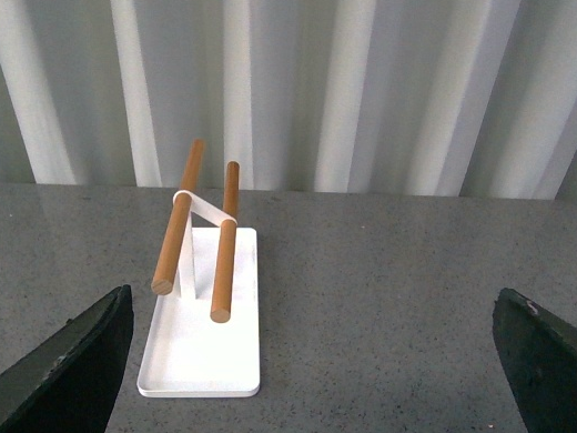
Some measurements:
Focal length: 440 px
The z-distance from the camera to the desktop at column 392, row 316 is 48.3 centimetres.
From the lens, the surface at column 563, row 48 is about 60.6 centimetres away.
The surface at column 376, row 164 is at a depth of 70.6 centimetres.
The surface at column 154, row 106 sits 60.6 centimetres from the camera.
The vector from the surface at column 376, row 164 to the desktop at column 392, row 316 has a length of 29.3 centimetres.
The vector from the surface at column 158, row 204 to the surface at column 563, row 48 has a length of 60.1 centimetres.
